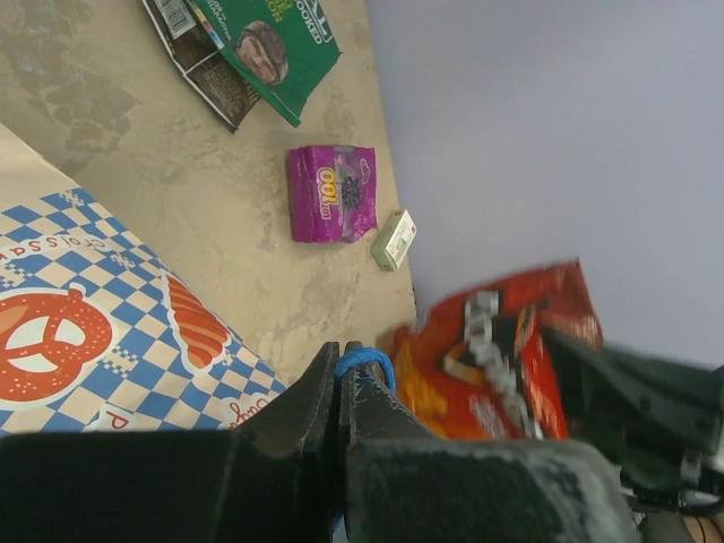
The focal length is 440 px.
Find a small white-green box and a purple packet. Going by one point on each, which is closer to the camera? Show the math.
Small white-green box: at (394, 239), depth ≈ 79.5 cm
Purple packet: at (329, 195), depth ≈ 60.9 cm
Comparison: 60.9 < 79.5
Answer: purple packet
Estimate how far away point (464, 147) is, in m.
0.811
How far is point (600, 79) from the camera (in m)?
0.663
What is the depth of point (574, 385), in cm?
30.3
